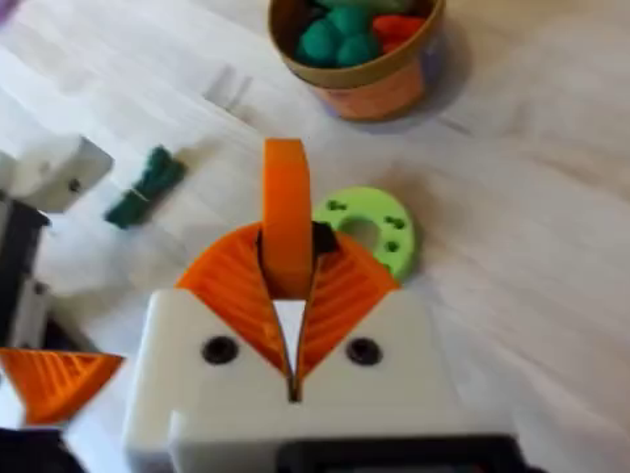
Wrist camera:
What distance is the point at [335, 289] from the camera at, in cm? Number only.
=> 14.4
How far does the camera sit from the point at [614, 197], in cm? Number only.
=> 35.7
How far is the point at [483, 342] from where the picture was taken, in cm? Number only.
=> 35.2
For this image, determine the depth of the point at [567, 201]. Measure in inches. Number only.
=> 14.4
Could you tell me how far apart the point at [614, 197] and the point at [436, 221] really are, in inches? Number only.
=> 4.8
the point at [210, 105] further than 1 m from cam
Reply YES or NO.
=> NO.
